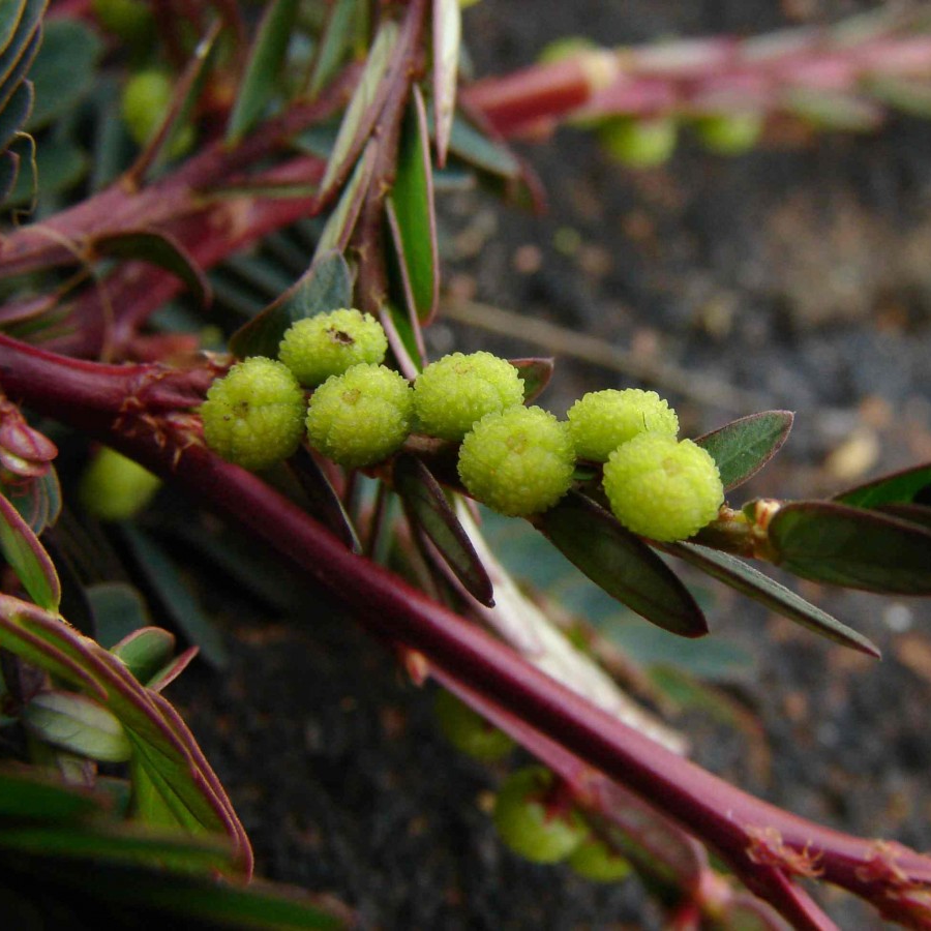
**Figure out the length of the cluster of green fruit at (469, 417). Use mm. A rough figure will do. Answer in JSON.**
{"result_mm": 10}

